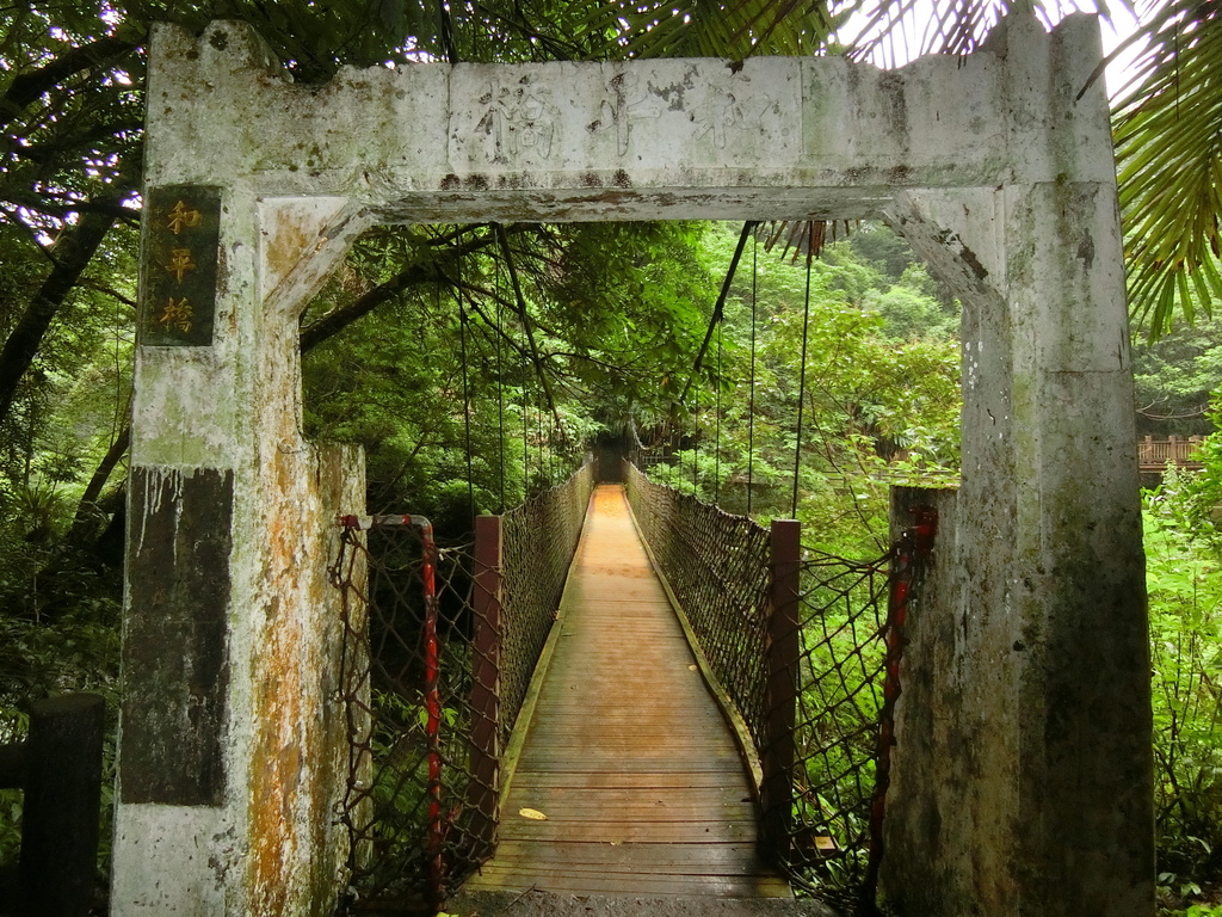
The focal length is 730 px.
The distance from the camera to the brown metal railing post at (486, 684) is 233.6 centimeters.
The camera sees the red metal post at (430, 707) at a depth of 203.4 centimeters.
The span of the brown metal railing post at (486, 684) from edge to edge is 8.6 centimeters.
